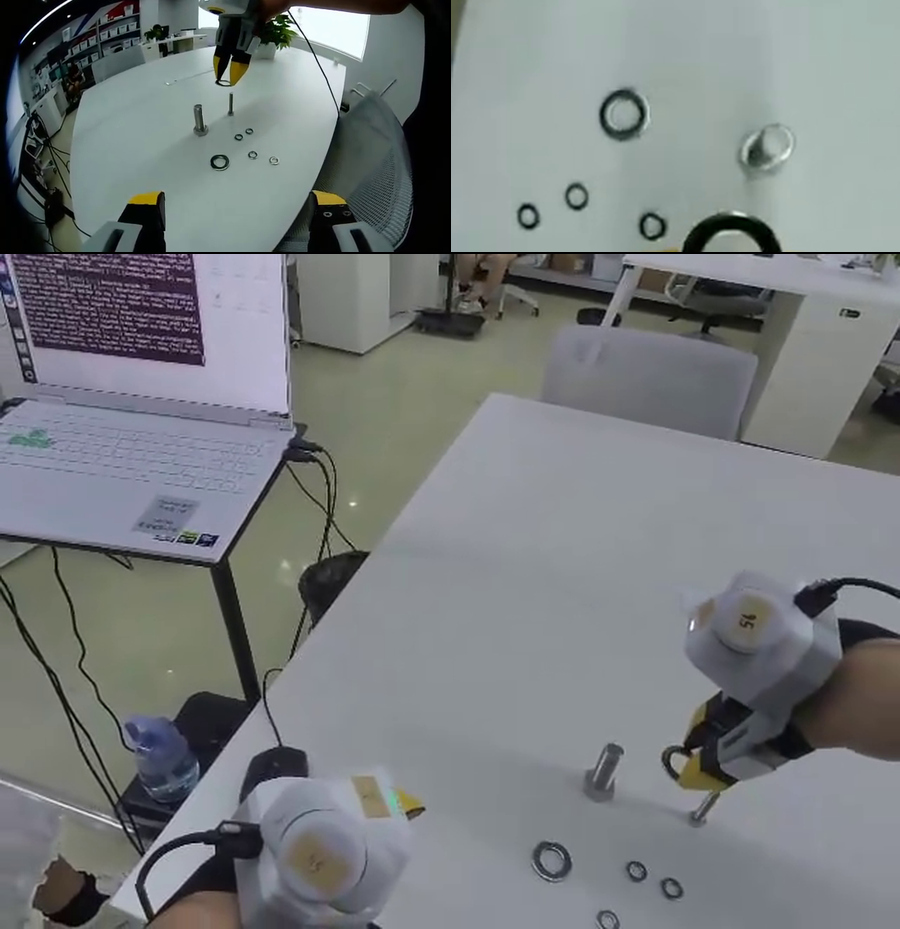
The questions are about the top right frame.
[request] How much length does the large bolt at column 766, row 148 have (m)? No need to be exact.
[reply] 0.04 meters.
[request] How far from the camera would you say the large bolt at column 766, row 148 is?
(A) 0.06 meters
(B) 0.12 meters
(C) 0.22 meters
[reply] (C)
